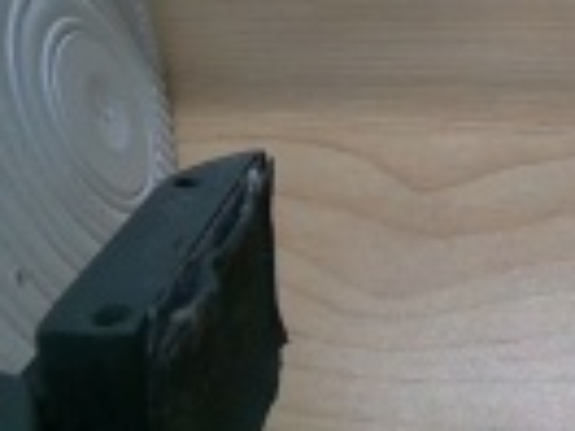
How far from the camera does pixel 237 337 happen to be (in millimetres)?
88

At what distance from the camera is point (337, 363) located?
190mm

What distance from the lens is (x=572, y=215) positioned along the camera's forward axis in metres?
0.183

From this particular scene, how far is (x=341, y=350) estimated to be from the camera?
19.1cm

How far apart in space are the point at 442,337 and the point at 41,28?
96 millimetres

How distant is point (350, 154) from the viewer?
0.214 meters

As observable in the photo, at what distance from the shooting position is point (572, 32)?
0.205m

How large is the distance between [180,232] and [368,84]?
0.469 feet

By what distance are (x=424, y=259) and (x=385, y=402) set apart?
1.20 inches

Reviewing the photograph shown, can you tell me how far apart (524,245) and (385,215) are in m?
0.032

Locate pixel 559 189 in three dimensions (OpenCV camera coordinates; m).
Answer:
(0.055, -0.005, 0.187)

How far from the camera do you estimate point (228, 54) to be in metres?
0.247

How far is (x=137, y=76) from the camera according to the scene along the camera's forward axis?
225 mm

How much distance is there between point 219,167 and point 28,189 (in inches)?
3.22

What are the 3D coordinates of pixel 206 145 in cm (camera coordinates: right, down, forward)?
(-1.8, -1.7, 23.4)

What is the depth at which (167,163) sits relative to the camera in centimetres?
22.9

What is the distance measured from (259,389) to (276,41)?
0.160m

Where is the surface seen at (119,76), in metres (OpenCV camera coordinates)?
(-0.035, -0.031, 0.216)
